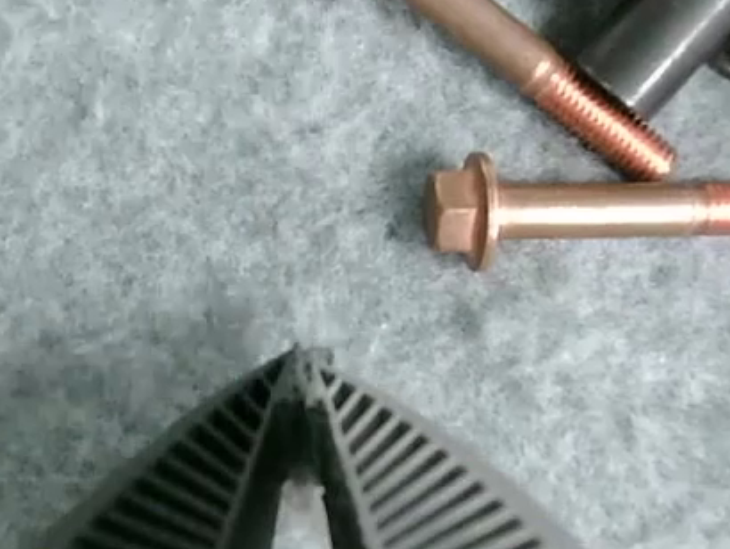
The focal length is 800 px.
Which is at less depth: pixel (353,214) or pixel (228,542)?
pixel (228,542)
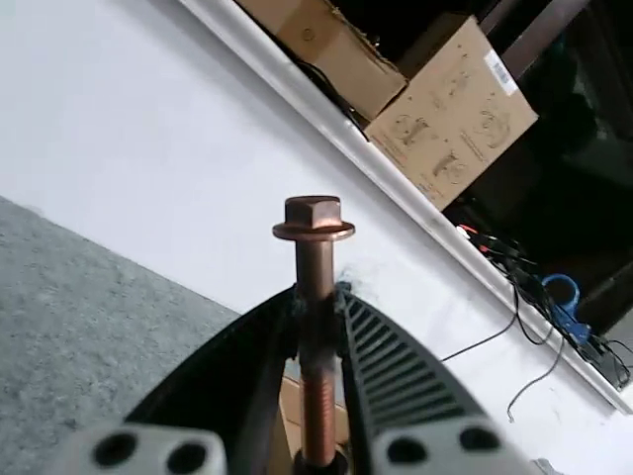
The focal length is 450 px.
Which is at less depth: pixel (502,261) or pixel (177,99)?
pixel (177,99)
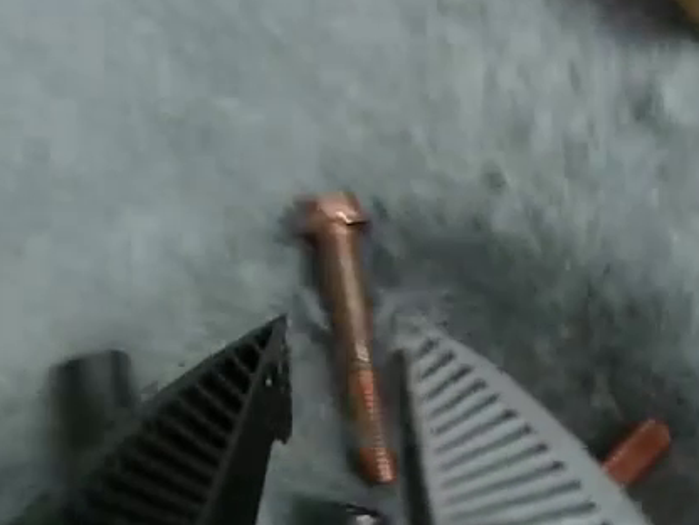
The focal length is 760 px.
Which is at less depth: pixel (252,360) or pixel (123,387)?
pixel (252,360)
